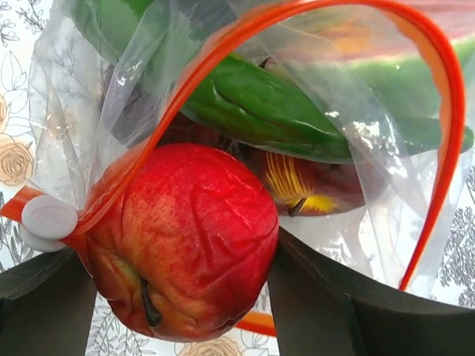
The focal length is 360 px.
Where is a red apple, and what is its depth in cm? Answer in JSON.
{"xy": [187, 228], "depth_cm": 10.8}
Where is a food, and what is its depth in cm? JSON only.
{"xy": [308, 192], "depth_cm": 15.2}
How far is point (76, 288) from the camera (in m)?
0.112
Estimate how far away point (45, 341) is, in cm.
8.9
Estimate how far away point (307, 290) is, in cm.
9.6
